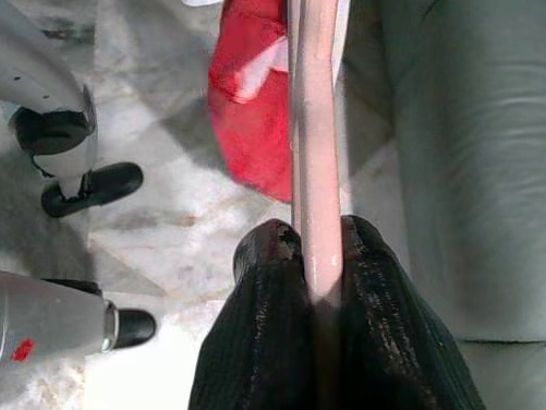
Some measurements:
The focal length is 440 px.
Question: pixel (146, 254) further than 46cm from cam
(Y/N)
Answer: Y

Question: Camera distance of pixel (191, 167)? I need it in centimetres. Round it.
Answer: 86

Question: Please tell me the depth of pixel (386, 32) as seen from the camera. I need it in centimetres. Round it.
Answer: 92

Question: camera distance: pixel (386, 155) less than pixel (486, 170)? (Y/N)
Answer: N

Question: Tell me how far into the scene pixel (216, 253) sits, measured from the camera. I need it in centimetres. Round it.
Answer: 83

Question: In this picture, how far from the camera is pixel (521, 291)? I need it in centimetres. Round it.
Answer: 54

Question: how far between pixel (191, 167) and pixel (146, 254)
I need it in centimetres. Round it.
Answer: 19

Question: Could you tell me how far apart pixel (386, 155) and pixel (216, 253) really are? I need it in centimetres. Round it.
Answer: 43

